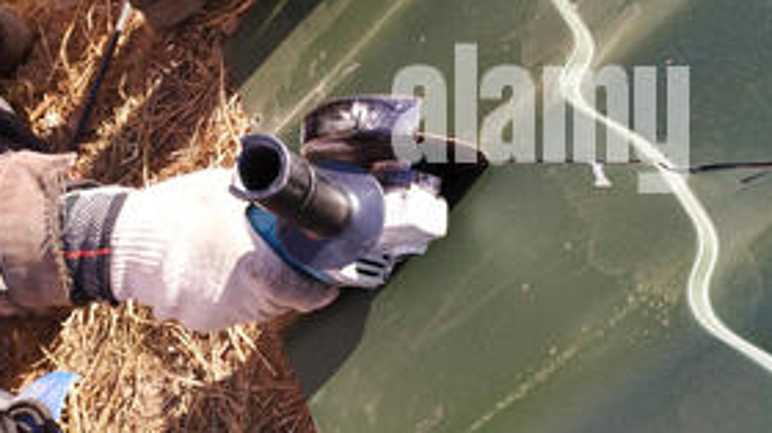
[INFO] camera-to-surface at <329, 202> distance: 910 mm
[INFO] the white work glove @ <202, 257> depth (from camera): 1015 mm
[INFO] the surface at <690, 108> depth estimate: 930 mm
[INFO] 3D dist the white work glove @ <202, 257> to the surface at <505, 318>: 206 mm
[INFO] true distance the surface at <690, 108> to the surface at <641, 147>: 36 mm
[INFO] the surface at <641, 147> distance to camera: 928 mm
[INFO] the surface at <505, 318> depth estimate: 950 mm
